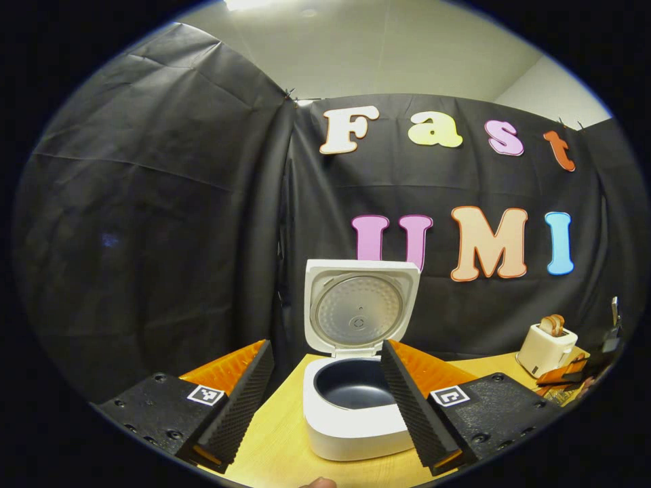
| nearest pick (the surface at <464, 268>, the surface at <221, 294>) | the surface at <221, 294> |
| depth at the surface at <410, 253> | 75 cm |
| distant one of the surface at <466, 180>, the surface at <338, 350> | the surface at <466, 180> |
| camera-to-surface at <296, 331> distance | 86 cm |
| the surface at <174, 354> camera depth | 36 cm |
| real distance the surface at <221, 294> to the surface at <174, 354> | 25 cm |
